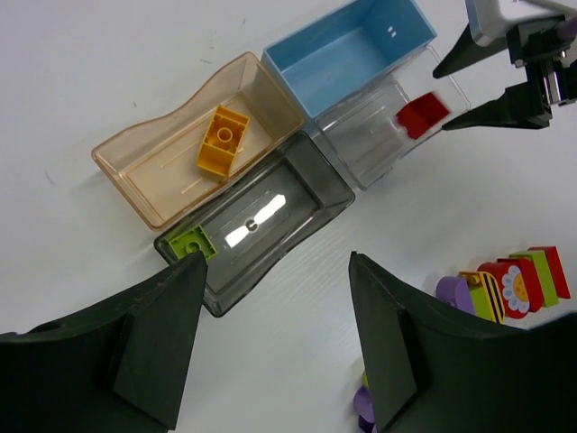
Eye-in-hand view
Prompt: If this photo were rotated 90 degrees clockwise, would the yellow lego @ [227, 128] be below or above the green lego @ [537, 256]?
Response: above

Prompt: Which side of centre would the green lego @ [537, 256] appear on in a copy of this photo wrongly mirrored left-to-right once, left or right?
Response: left

